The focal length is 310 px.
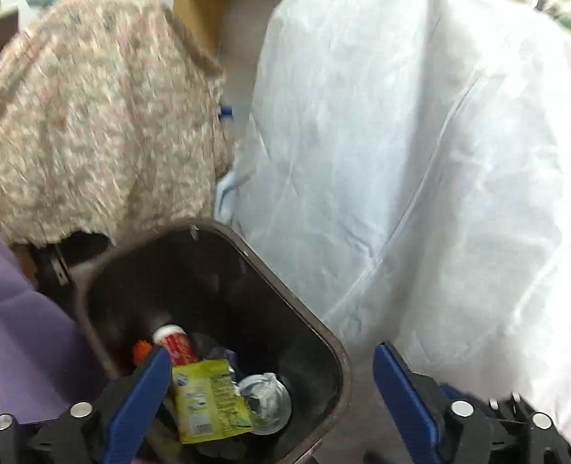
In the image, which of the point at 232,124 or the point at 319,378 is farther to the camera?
the point at 232,124

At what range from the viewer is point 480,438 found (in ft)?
0.17

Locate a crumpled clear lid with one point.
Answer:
[266,397]

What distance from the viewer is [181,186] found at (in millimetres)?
713

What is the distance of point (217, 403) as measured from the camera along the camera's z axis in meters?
0.37

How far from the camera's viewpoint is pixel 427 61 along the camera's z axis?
10.07 inches

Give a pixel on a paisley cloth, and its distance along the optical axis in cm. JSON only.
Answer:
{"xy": [95, 128], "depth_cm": 47.7}

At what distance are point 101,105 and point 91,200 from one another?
212 millimetres

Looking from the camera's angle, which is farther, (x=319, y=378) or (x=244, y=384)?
(x=244, y=384)

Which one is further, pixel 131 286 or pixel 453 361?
pixel 131 286

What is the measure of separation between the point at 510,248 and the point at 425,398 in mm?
195

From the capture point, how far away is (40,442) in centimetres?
4.9

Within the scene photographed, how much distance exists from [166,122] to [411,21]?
1.659ft

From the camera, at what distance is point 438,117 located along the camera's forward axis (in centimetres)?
25.7

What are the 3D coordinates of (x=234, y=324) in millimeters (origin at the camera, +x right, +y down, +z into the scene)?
(-79, 142, 455)

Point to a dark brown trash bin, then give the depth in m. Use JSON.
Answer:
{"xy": [324, 330], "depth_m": 0.313}

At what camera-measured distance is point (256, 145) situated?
0.47m

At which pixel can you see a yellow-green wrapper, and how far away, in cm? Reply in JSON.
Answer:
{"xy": [211, 399], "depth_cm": 37.6}

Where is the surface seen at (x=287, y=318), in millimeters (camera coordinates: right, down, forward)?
(3, 98, 341)

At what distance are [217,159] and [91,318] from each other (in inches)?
21.46

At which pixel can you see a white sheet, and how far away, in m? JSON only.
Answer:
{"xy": [447, 153], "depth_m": 0.249}

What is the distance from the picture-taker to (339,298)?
17.21 inches
